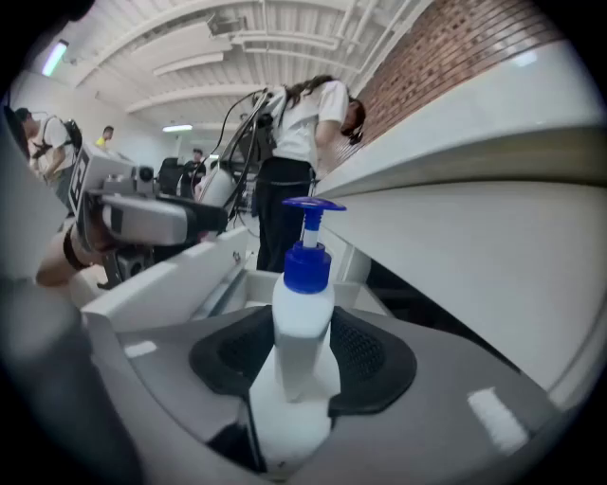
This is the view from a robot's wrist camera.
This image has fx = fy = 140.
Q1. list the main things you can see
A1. pump bottle, gripper, people, brick wall, white surfaces

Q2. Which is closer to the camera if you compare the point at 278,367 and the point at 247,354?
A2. The point at 247,354 is closer to the camera.

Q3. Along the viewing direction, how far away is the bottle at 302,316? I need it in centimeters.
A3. About 8.1 cm.

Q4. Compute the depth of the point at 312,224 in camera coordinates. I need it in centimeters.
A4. Roughly 7.9 cm from the viewpoint.

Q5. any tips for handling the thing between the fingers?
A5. Grip it by the body, keep it upright and avoid pressing down on the pump.

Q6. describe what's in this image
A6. A fisheye wrist view shows a gripper around a white pump bottle with a blue top, with several people and a brick wall in the background of a white-ceilinged room.

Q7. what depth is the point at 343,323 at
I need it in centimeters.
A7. Approximately 7.8 cm.

